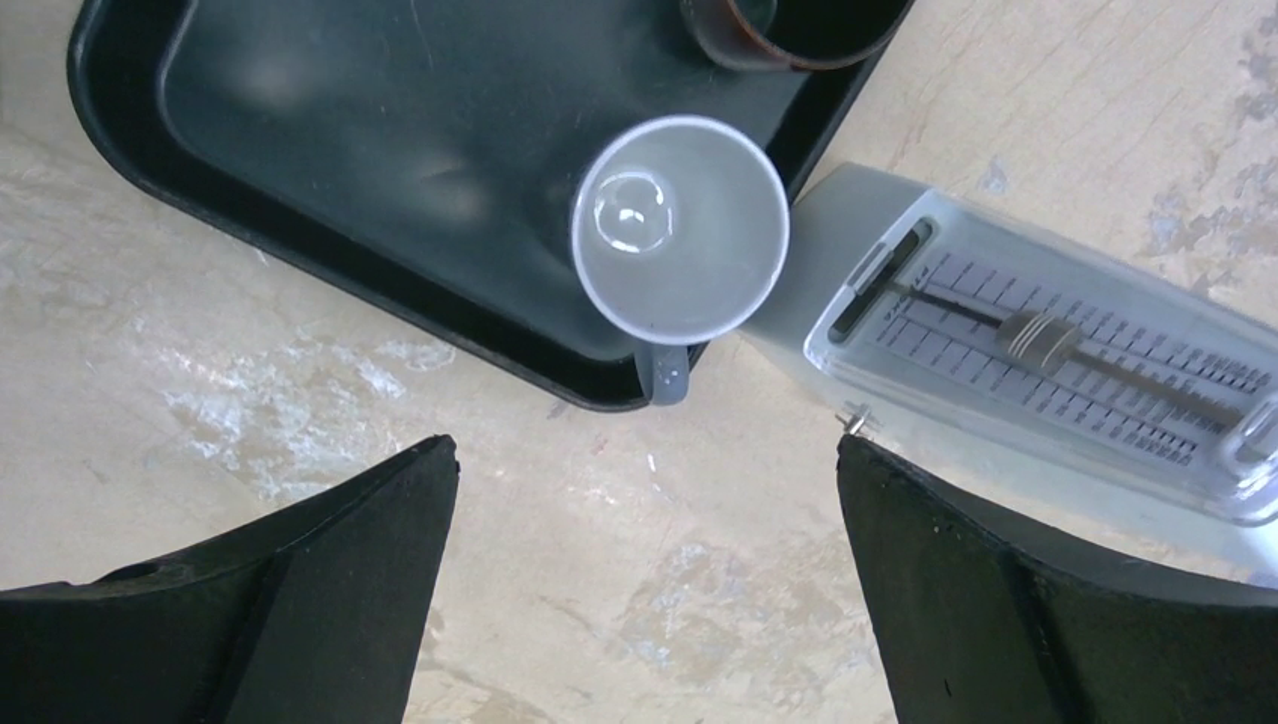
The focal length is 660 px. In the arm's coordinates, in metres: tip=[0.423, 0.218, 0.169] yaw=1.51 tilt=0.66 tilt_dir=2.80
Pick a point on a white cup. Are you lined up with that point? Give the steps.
White cup: pixel (680, 207)
Going straight down, the gripper lands at: (576, 375)
Error right in the image ≈ 0.042 m
Error up in the image ≈ 0.070 m
Image right, in the arm's axes = (cos(yaw), sin(yaw)) = (cos(1.51), sin(1.51)) = (0.061, 0.998)
Image up, in the arm's axes = (-sin(yaw), cos(yaw)) = (-0.998, 0.061)
Move = error right × image right + error up × image up = 0.042 × (0.061, 0.998) + 0.070 × (-0.998, 0.061) = (-0.067, 0.046) m
Target = tip + move = (0.423, 0.218) + (-0.067, 0.046) = (0.356, 0.264) m
Length of the move = √((-0.067)² + 0.046²) = 0.081 m
Lined up (within 0.02 m)? 0.081 ≥ 0.02, so no
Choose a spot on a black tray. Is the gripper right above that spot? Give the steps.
Black tray: pixel (374, 131)
Going straight down, the gripper lands at: (576, 375)
Error right in the image ≈ -0.076 m
Error up in the image ≈ 0.098 m
Image right, in the arm's axes = (cos(yaw), sin(yaw)) = (cos(1.51), sin(1.51)) = (0.061, 0.998)
Image up, in the arm's axes = (-sin(yaw), cos(yaw)) = (-0.998, 0.061)
Move = error right × image right + error up × image up = -0.076 × (0.061, 0.998) + 0.098 × (-0.998, 0.061) = (-0.102, -0.070) m
Target = tip + move = (0.423, 0.218) + (-0.102, -0.070) = (0.321, 0.148) m
Length of the move = √((-0.102)² + (-0.070)²) = 0.124 m
Lined up (within 0.02 m)? 0.124 ≥ 0.02, so no
